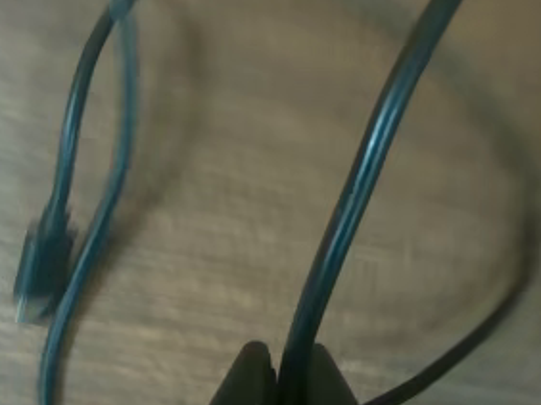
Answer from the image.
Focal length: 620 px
| the small plug at (45, 273) width | 0.4 inches |
| real length of the small plug at (45, 273) | 1.0 inches |
| lens-to-small plug at (45, 273) distance | 5.6 inches |
